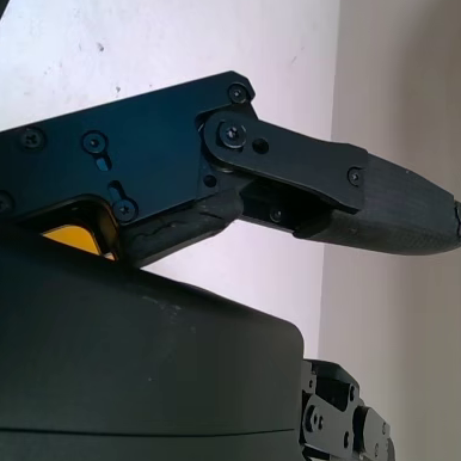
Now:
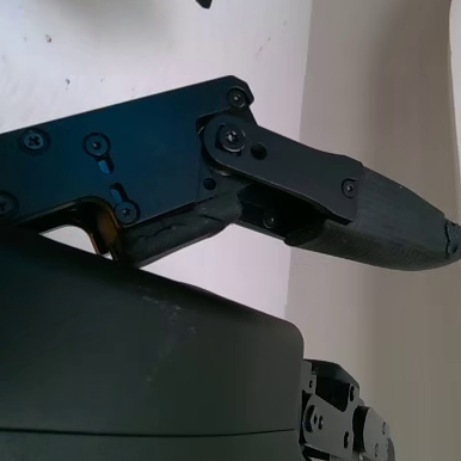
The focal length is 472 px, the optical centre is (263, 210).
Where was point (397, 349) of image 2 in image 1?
[430, 362]
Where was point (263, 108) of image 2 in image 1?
[295, 116]
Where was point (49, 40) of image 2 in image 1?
[102, 48]
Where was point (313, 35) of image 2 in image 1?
[341, 44]
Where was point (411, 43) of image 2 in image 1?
[439, 52]
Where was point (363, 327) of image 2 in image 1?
[395, 339]
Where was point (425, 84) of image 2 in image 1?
[454, 93]
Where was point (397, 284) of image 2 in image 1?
[429, 296]
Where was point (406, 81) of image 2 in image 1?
[435, 90]
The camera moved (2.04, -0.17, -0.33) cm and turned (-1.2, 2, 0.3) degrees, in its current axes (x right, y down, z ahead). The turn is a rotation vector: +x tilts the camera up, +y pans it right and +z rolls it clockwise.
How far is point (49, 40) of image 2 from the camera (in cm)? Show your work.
Same point in image 1: (102, 48)
Lens distortion: small
With the camera's turn undone = (102, 48) rotated by (1.2, -2, -0.3) degrees = (81, 36)
Parallax in x = 81 - 49 = 32 px
Pixels from centre = 81 - 263 = -182 px
Depth = (focal length × move right - pixels from centre × move ahead) / parallax = (472 × 2.04 - (-182) × (-0.33)) / 32 = (962.88 - 60.06) / 32 = 902.82 / 32 = 28.2 cm
